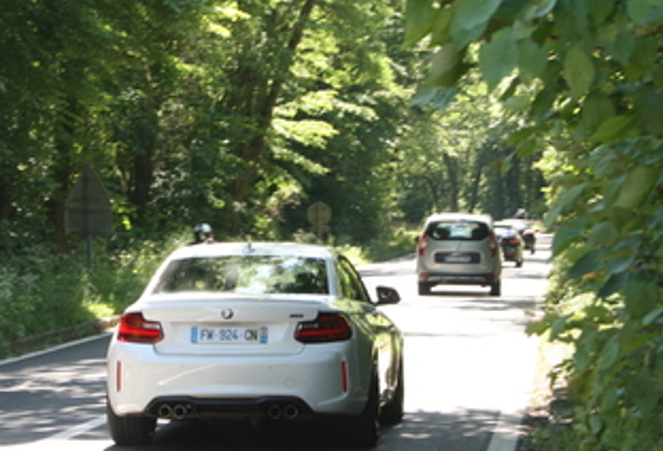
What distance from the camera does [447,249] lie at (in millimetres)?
36989

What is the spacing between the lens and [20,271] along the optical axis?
30.4 metres

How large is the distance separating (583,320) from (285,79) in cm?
3939

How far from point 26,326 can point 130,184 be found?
2122cm

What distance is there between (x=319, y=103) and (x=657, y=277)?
42.5 metres

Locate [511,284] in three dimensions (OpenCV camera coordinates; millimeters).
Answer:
(5106, 1669, 45280)

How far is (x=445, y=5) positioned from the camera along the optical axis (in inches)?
117

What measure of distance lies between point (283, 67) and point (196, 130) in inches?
129

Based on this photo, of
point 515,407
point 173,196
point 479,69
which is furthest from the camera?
point 173,196

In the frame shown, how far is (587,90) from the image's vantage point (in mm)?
2923

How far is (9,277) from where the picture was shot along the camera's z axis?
84.8 ft

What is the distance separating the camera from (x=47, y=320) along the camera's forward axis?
2541cm

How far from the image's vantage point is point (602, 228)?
4.24 m

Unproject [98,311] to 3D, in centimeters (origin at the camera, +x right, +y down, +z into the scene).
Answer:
(-424, 157, 2838)

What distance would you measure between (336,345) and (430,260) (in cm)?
2592

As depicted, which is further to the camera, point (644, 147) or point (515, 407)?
point (515, 407)

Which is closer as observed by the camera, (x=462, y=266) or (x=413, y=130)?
(x=462, y=266)

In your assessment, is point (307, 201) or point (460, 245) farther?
point (307, 201)

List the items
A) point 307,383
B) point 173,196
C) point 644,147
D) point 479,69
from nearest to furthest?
point 479,69, point 644,147, point 307,383, point 173,196

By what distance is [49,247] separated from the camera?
108ft

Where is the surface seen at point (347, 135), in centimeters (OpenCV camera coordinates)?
(58, -333, 5806)

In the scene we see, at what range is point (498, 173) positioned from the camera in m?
6.10

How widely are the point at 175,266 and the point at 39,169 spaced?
71.8ft
